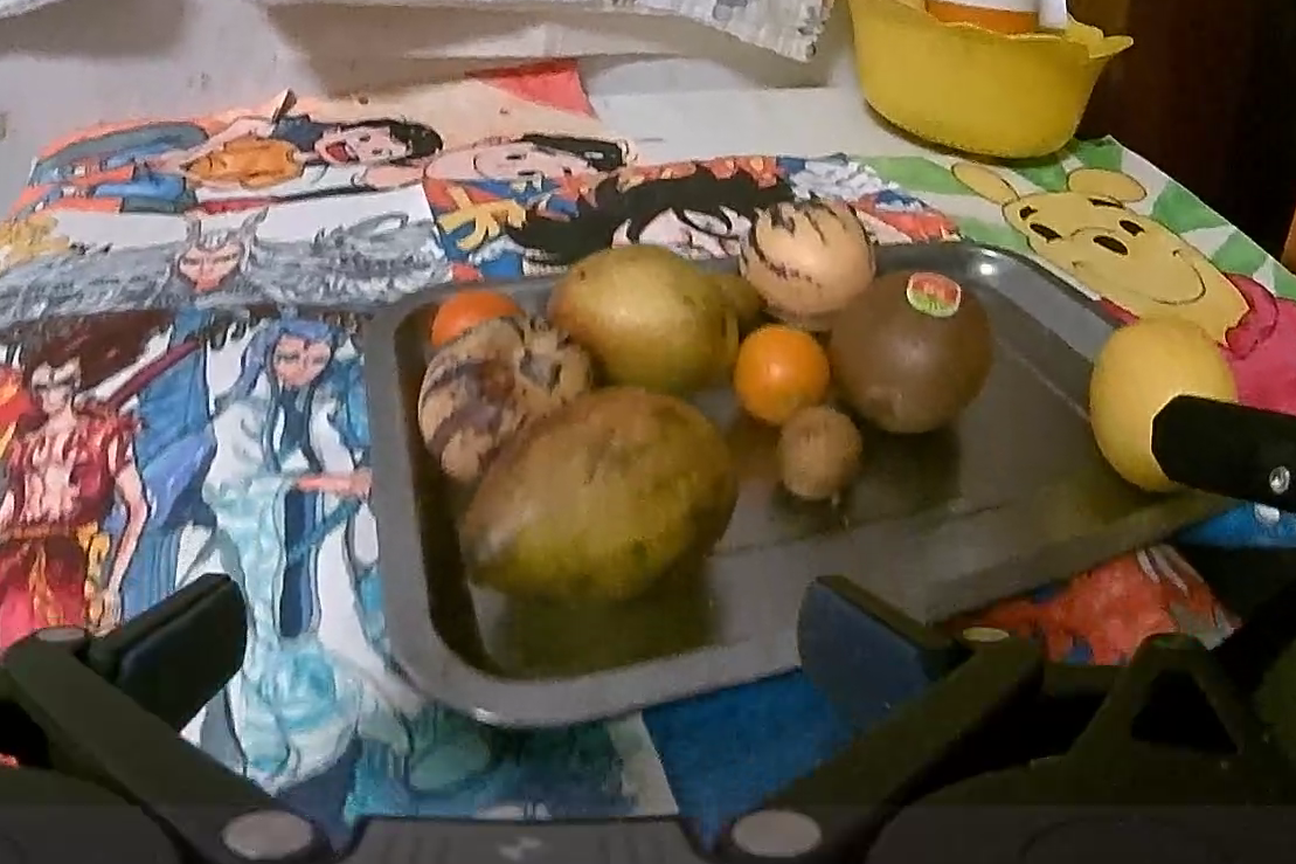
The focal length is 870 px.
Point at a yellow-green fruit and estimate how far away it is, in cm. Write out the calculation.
Position in the image: (615, 492)
Opposite edges: (470, 578), (718, 430)
Size in pixels = √((718 - 470)² + (578 - 430)²) = 289 px
Actual size ≈ 7.0 cm
Depth = focal length · actual size / size in pixels = 870 · 7.0 / 289 = 21.1 cm
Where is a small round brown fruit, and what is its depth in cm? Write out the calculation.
Position in the image: (822, 450)
Opposite edges: (820, 406), (820, 499)
Size in pixels = 499 - 406 = 93 px
Actual size ≈ 2.8 cm
Depth = focal length · actual size / size in pixels = 870 · 2.8 / 93 = 26.2 cm
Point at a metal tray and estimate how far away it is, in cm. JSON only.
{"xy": [1004, 503], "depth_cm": 24.6}
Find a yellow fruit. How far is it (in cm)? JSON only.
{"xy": [1154, 360], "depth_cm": 22.1}
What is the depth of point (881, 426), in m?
0.263
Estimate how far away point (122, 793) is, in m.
0.063
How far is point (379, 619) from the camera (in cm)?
21.7
